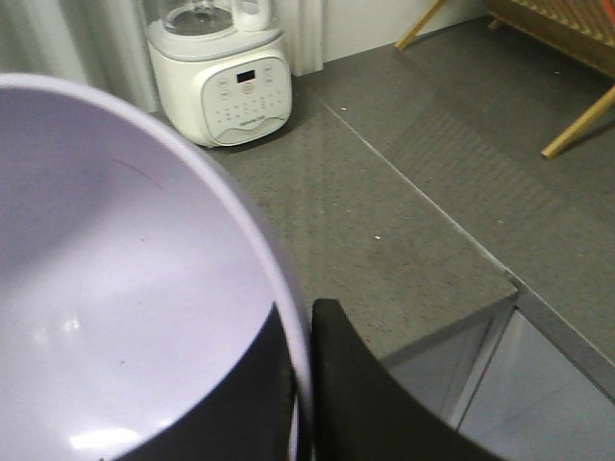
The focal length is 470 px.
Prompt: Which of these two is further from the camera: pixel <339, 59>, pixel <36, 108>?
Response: As for pixel <339, 59> and pixel <36, 108>, the farther away is pixel <339, 59>.

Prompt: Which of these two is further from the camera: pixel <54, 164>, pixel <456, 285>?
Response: As for pixel <54, 164> and pixel <456, 285>, the farther away is pixel <456, 285>.

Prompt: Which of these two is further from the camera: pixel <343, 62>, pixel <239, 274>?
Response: As for pixel <343, 62> and pixel <239, 274>, the farther away is pixel <343, 62>.

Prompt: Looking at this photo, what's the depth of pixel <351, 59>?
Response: From the viewpoint of this photo, pixel <351, 59> is 104.6 centimetres away.

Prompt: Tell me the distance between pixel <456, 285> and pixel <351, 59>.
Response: Taking depth into account, pixel <456, 285> and pixel <351, 59> are 63.8 centimetres apart.

